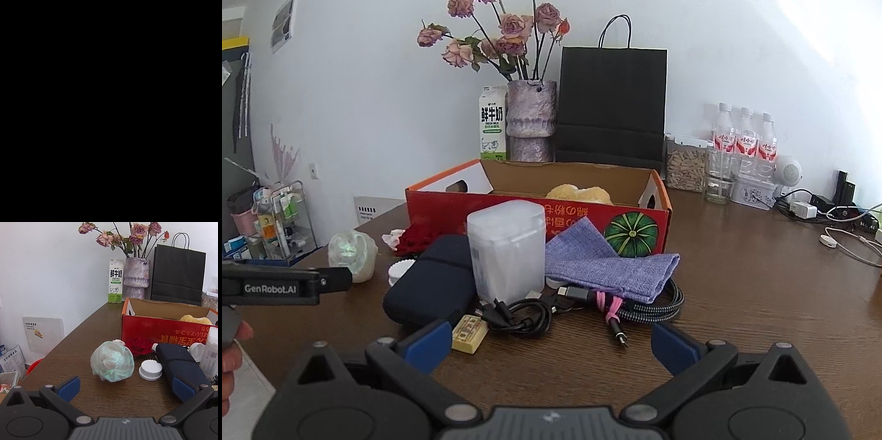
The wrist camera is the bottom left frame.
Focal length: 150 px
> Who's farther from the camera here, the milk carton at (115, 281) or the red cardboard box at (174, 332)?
the milk carton
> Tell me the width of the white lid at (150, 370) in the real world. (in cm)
4cm
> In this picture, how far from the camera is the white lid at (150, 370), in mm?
231mm
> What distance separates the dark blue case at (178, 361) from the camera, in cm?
23cm
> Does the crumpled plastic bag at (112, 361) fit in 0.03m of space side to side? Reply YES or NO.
NO
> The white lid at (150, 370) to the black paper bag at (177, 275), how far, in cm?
58cm
